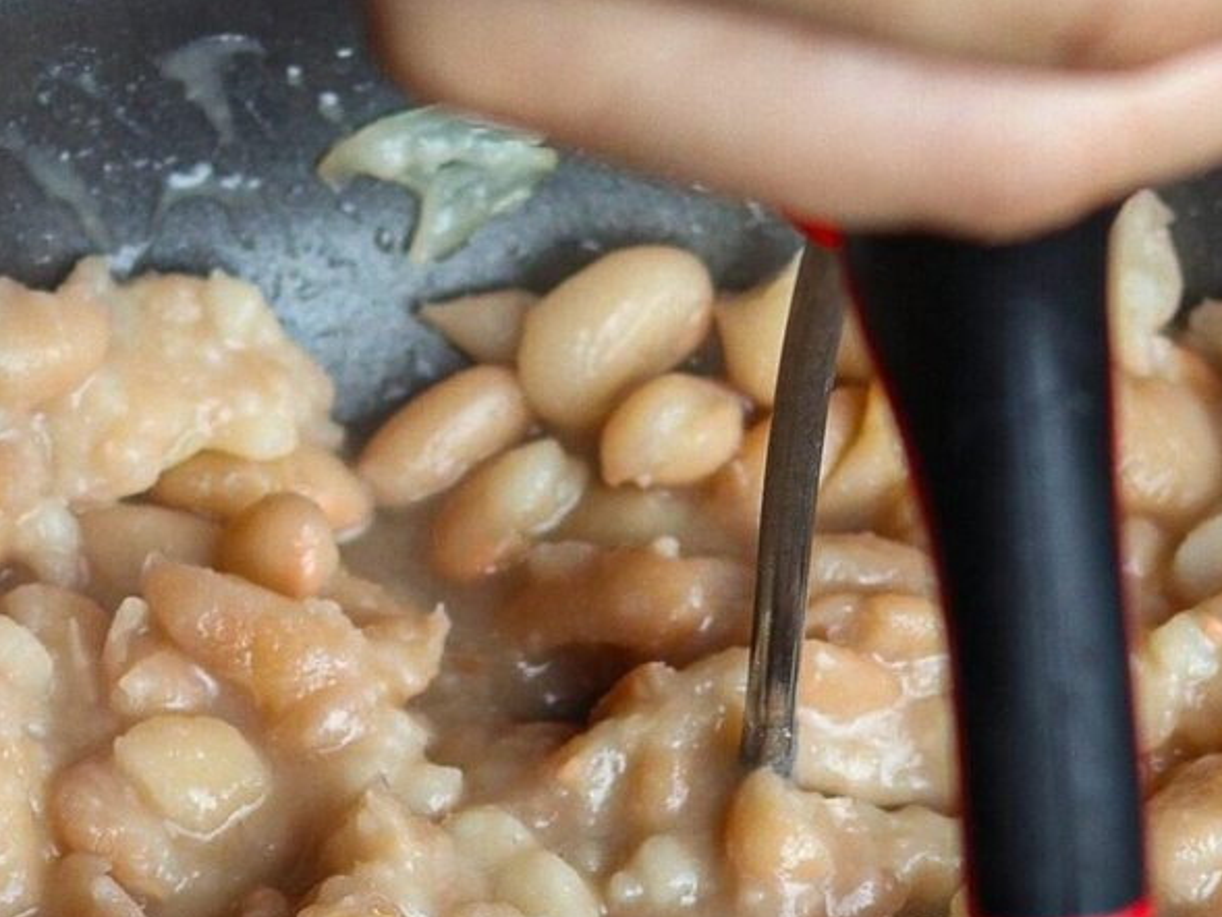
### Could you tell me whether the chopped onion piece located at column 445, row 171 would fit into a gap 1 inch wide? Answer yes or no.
Yes

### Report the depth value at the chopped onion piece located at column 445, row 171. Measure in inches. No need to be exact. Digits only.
15

